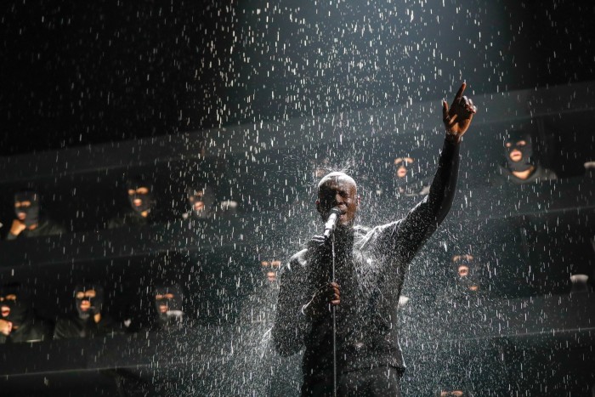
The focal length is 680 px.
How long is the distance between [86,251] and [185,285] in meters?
1.99

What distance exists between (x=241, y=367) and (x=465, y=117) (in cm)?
693

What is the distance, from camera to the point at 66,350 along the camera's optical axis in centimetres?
1035

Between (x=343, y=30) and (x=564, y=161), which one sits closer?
(x=343, y=30)

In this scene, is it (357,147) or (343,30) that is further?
(357,147)

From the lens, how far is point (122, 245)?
1134 centimetres

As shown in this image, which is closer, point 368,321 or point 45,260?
point 368,321

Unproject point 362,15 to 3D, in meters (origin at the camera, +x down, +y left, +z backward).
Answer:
(-1.75, -0.62, -6.54)

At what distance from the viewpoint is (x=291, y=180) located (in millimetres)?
11219

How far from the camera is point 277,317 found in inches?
130

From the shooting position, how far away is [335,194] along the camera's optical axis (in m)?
3.35

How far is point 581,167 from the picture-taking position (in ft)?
32.8

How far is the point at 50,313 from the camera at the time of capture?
479 inches

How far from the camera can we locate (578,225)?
9758 mm

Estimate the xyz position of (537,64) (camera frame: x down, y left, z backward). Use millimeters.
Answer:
(-1832, -3276, -9305)

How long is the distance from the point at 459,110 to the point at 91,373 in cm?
921

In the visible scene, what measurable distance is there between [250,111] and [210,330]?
3.27 m

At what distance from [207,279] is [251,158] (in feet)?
6.91

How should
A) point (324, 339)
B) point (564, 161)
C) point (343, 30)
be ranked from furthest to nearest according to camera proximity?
point (564, 161) > point (343, 30) > point (324, 339)

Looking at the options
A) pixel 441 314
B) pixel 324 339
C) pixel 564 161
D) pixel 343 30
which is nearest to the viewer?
pixel 324 339

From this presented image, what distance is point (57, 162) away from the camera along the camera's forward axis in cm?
1274

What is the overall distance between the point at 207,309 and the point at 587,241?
561 cm

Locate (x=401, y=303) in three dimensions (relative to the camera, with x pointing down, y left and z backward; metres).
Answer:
(1.12, -1.10, -7.23)
